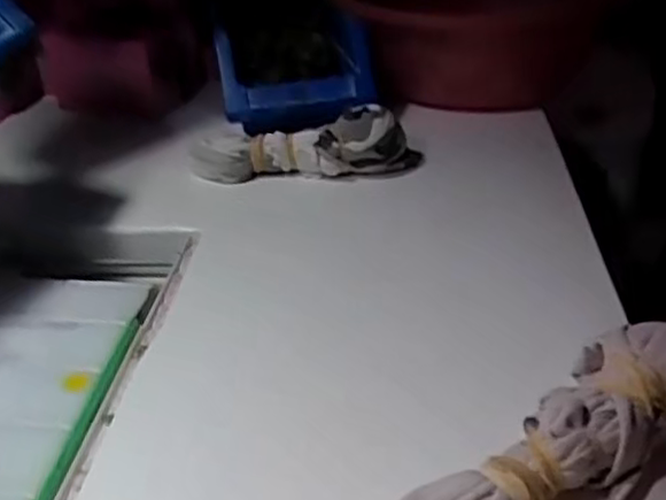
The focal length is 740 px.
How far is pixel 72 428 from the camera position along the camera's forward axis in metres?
0.337

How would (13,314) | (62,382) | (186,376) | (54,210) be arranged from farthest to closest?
(186,376), (54,210), (13,314), (62,382)

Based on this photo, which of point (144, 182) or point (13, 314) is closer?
point (13, 314)

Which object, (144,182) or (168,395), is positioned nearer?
(144,182)

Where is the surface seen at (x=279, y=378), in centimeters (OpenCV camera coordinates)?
(-4.8, 11.6, 67.0)

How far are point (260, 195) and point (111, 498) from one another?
321mm

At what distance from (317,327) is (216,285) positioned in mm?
97

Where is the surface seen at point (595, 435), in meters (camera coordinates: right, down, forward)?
(0.102, 0.072, 0.291)

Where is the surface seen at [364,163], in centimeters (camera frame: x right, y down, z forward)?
(2.2, -6.1, 53.2)

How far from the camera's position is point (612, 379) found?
31.0 centimetres

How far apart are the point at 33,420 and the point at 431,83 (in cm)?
40.8

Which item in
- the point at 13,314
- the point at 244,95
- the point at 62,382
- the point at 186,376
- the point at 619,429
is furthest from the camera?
the point at 186,376

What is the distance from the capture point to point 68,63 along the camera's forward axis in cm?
67.2

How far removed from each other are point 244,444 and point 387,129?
1.091ft

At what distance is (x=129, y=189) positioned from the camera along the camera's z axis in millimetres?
551

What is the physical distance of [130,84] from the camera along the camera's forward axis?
65.3cm

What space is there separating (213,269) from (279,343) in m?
0.097

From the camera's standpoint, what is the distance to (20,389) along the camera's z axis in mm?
353

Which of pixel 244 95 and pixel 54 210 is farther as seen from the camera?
pixel 244 95

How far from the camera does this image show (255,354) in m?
0.656

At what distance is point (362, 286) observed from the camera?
0.630m

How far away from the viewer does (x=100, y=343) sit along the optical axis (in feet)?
1.250

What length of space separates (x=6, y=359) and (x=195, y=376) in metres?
0.293
